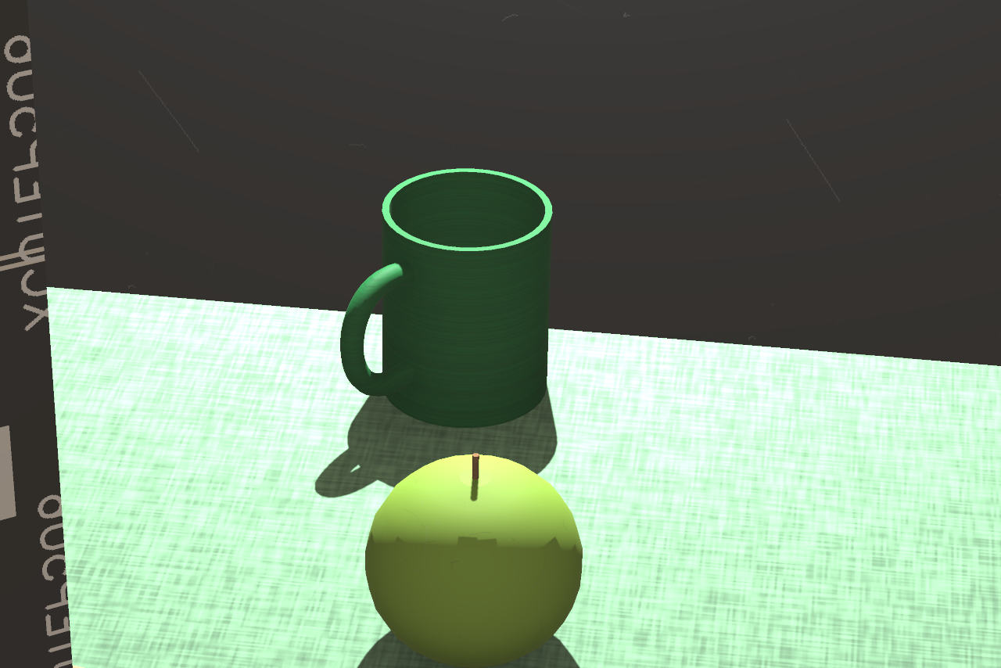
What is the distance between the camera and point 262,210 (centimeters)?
approx. 153 cm
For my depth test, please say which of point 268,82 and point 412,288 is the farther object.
point 268,82
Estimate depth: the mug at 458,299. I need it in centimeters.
approx. 126 cm
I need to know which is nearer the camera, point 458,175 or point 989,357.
point 458,175
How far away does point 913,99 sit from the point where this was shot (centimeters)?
approx. 145 cm
